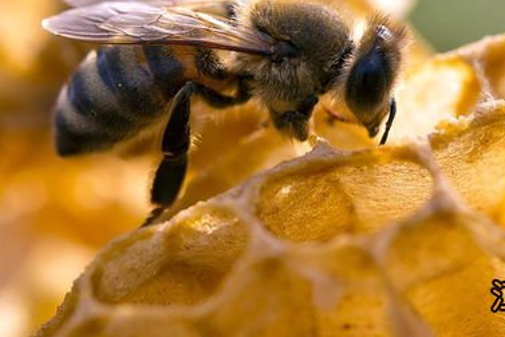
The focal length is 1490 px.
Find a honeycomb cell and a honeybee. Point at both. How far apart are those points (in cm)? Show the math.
Honeycomb cell: at (343, 196), depth ~ 4.6 cm
Honeybee: at (217, 63), depth ~ 5.5 cm
Gap in the image plane ~ 0.6 cm
Depth gap = 5.5 - 4.6 = 0.9 cm
Straight-line distance = sqrt(gap in the image plane**2 + depth gap**2) = sqrt(0.6**2 + 0.9**2) = 1.1 cm
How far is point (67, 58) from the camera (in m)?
0.06
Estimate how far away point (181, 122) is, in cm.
5.3
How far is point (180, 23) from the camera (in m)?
0.05
